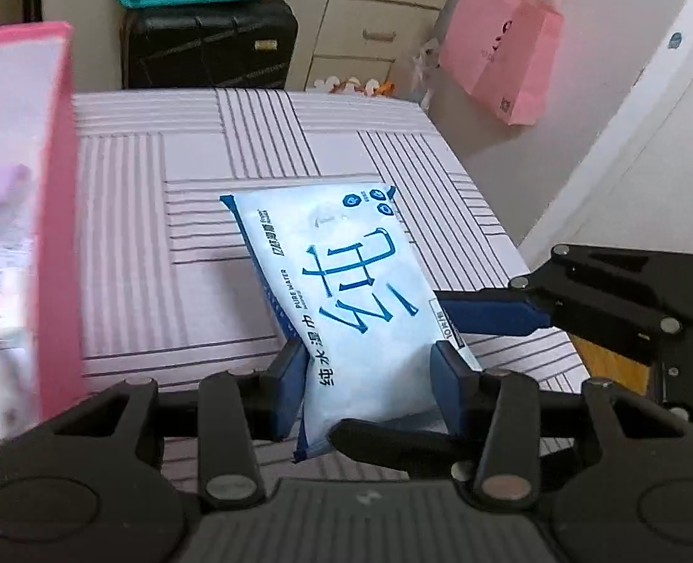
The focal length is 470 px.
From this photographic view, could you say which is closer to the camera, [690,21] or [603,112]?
[690,21]

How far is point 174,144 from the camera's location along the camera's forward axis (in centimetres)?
34.6

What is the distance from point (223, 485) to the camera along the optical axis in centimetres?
6.2

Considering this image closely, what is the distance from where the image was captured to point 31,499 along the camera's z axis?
49 mm

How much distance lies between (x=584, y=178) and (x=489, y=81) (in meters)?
0.291

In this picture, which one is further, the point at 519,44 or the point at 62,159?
the point at 519,44

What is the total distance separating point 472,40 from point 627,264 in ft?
3.110

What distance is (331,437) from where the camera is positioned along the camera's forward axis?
0.145m

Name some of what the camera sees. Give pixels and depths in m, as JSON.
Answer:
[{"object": "pink paper bag", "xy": [499, 49], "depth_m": 0.869}, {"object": "striped bed cover", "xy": [248, 150], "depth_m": 0.366}, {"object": "black suitcase", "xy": [210, 43], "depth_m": 0.776}]

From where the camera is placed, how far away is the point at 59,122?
0.208 m

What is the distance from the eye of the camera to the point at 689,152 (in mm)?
821

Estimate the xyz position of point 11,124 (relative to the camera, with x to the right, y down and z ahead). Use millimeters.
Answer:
(-246, -107, 262)

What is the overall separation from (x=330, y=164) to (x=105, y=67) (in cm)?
87.1

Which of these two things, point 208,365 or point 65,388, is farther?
point 208,365

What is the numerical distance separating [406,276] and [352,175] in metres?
0.223

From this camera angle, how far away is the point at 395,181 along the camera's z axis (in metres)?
0.395

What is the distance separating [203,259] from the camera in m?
0.293

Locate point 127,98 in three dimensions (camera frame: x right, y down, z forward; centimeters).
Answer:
(-19.7, -15.8, 36.1)
